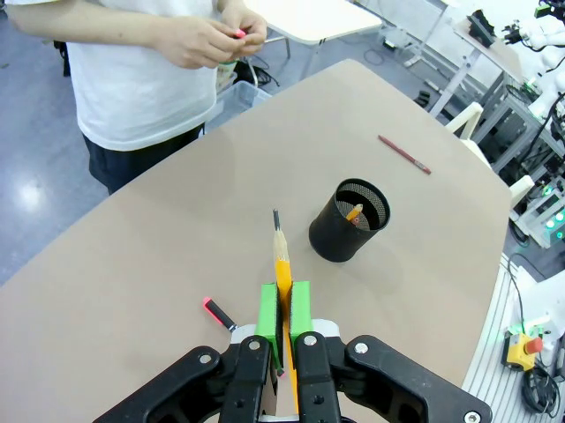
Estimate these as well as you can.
[request] quick q: the surface at (439, 50) under 180 centimeters from the cam? Answer yes or no.
[reply] no
[request] closer one? the surface at (295, 121) / the surface at (269, 345)
[reply] the surface at (269, 345)
[request] please estimate depth for the surface at (365, 49)
[reply] around 293 centimeters
[request] Quick one: depth of the surface at (358, 40)?
[reply] around 301 centimeters
[request] In this picture, how far from the camera is the surface at (350, 84)?
[reply] around 74 centimeters
[request] What distance is the surface at (504, 105) from the camera at?
[reply] around 173 centimeters
